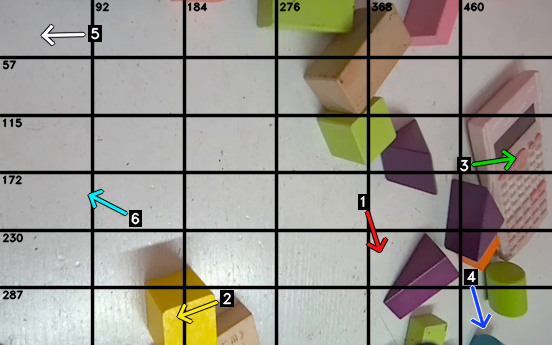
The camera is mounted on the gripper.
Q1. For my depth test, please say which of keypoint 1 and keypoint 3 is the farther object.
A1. Keypoint 3

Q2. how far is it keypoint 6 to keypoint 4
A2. 0.400 m

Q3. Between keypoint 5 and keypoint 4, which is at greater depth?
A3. Keypoint 4

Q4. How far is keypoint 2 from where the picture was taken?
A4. 0.205 m

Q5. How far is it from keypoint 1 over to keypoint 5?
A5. 0.268 m

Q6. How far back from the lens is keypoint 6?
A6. 0.193 m

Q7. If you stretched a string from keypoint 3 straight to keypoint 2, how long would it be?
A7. 0.313 m

